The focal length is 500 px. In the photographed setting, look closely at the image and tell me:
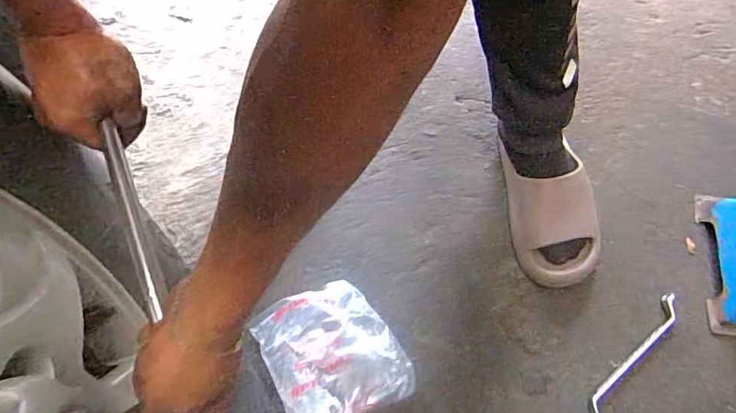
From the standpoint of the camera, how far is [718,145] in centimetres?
70.8

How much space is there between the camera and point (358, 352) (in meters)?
0.66

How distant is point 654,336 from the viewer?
0.62 metres

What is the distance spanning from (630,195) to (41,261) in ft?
2.31

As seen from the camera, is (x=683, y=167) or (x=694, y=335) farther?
(x=683, y=167)

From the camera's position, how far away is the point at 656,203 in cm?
69.4

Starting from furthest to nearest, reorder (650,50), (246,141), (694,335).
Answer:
(650,50) → (694,335) → (246,141)

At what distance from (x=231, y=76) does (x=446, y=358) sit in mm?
572

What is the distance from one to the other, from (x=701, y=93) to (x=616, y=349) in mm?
458

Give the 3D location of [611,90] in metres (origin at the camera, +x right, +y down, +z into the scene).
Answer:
(0.412, -0.195, 0.774)

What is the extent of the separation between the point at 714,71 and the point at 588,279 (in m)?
0.44

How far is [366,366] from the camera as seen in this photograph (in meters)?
0.65

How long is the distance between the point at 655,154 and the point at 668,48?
20.9 cm

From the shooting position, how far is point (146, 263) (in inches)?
16.57

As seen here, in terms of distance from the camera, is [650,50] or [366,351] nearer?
[366,351]

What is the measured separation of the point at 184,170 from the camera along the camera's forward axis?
81.0 cm

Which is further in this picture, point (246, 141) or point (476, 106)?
point (476, 106)

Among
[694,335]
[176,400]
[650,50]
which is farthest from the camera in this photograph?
[650,50]

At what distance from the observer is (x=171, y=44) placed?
910 millimetres

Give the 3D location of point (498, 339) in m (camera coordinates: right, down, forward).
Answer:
(0.179, 0.179, 0.665)

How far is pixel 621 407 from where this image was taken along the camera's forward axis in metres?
0.62

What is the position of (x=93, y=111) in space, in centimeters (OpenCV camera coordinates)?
(-22.0, -8.0, 43.9)

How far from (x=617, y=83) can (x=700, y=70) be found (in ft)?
0.50
